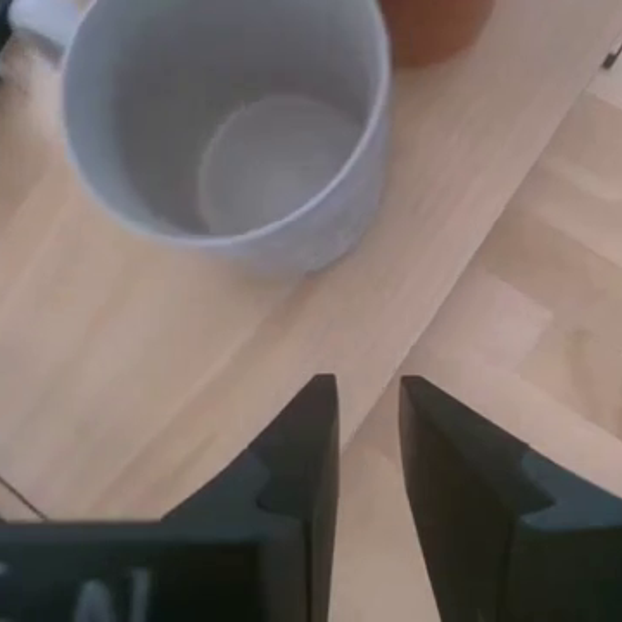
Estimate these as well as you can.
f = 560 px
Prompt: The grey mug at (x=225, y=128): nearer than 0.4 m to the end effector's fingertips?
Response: yes

